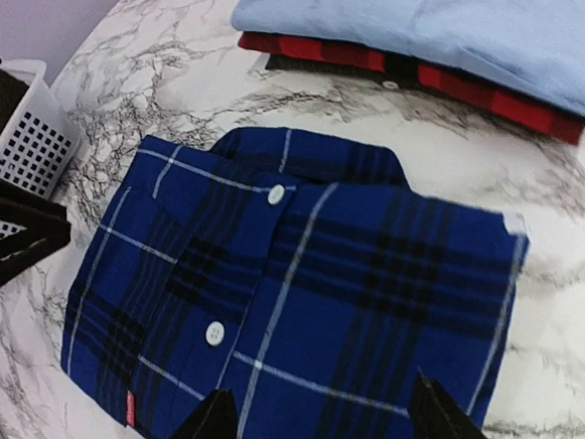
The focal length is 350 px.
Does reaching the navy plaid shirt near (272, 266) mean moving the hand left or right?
left
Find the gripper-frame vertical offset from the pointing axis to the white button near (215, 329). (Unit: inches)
1.4 in down
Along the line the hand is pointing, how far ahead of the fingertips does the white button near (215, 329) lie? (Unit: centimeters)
7.3 cm
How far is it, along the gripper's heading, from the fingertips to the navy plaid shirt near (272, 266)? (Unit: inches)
3.7 in
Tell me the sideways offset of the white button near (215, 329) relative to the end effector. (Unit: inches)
2.1 in left
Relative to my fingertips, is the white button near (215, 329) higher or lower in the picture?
higher
